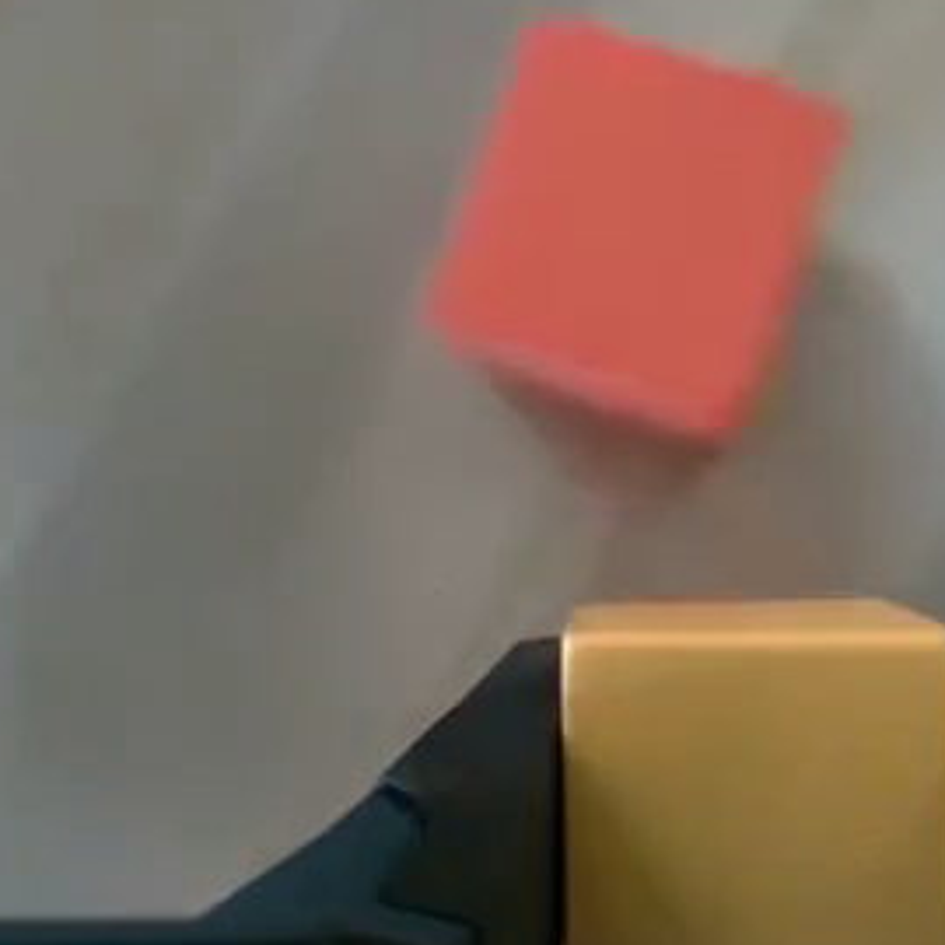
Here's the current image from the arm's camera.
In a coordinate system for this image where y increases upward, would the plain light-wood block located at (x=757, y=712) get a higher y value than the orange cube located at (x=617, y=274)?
No
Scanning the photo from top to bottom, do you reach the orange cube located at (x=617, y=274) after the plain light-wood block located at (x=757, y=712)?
No
